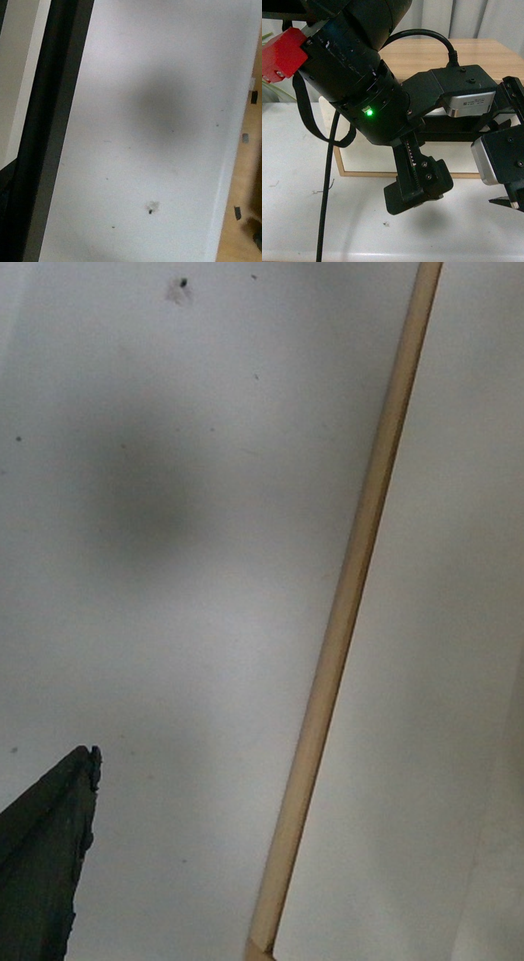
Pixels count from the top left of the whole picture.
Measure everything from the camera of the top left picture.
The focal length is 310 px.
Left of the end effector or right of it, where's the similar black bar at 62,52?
left
